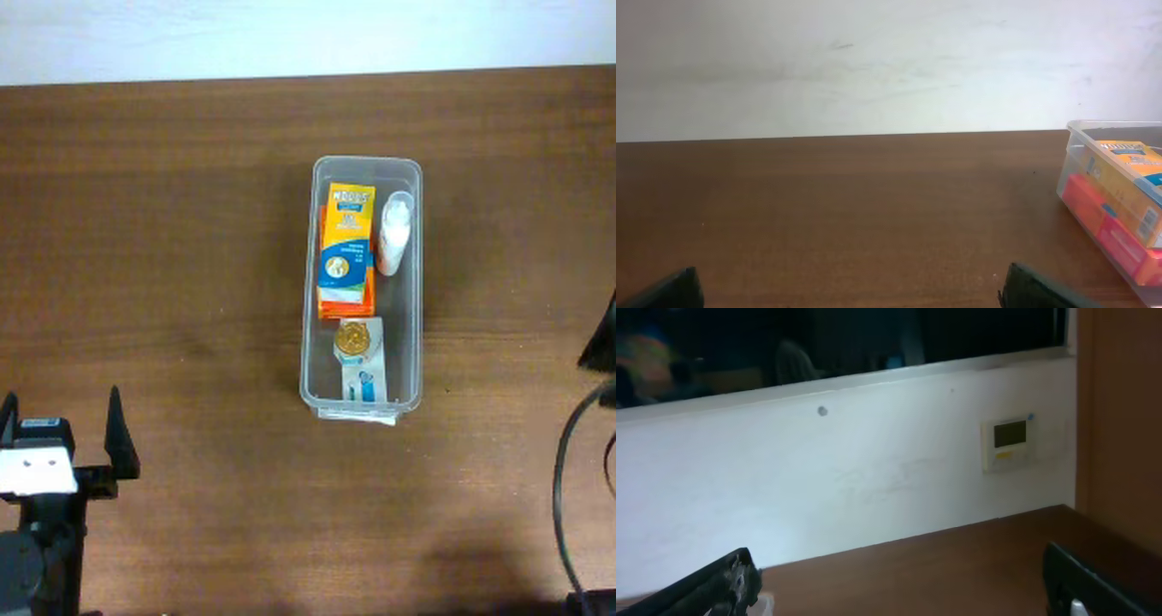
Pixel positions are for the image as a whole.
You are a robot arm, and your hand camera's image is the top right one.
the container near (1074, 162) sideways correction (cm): right 27.2
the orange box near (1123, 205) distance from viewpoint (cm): 30.4
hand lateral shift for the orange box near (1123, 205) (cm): right 26.5
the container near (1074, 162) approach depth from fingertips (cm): 27.8
